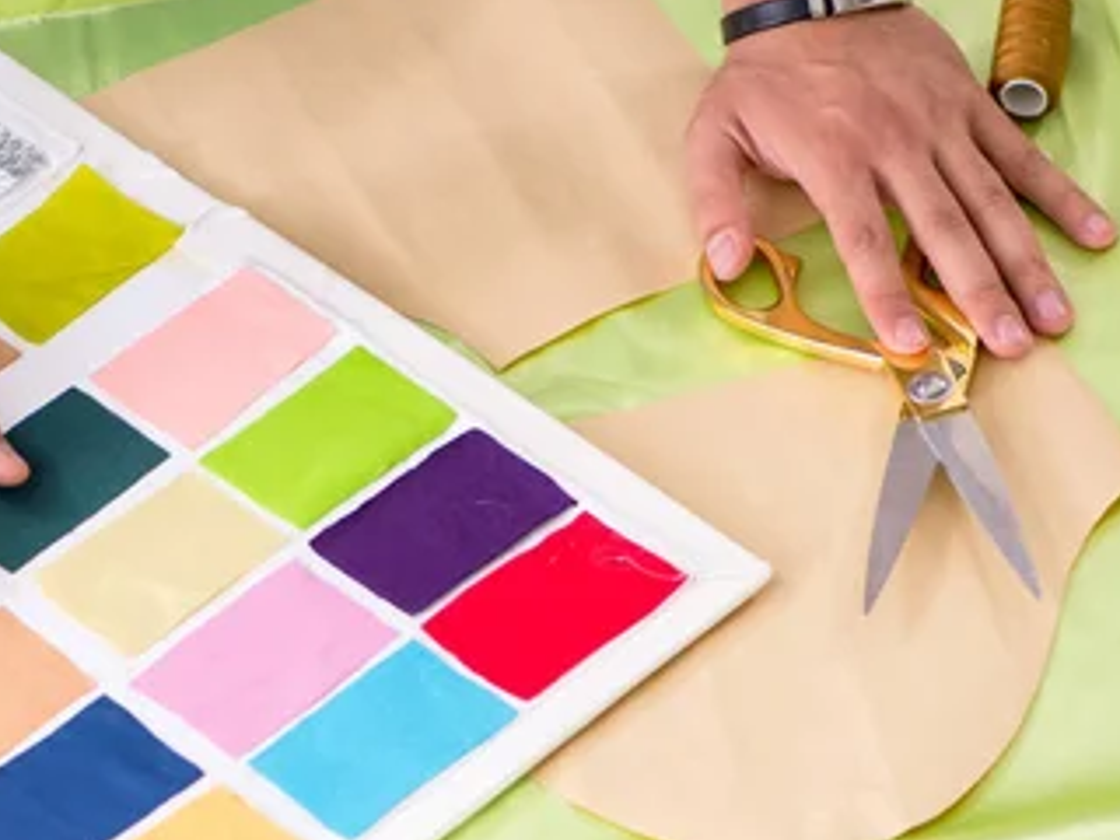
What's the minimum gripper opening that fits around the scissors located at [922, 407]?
0.3 feet.

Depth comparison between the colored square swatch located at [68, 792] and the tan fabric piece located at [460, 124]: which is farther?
The tan fabric piece.

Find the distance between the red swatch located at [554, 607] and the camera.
5.0 feet.

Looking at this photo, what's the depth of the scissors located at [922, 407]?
5.2 feet.

